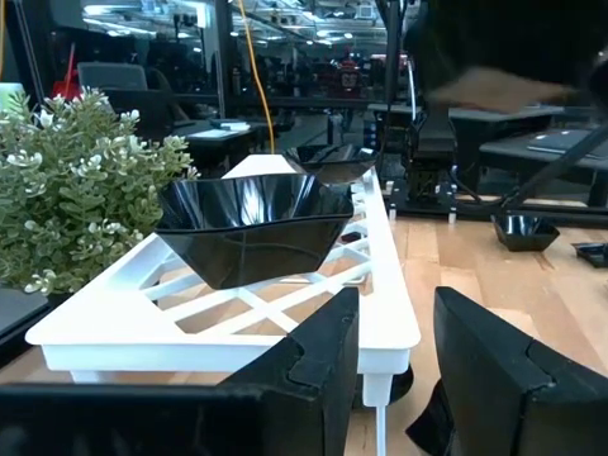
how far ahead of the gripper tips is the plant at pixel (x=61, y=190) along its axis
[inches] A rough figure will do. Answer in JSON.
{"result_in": 6}

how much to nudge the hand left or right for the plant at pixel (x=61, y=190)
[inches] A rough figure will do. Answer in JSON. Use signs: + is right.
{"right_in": -8}

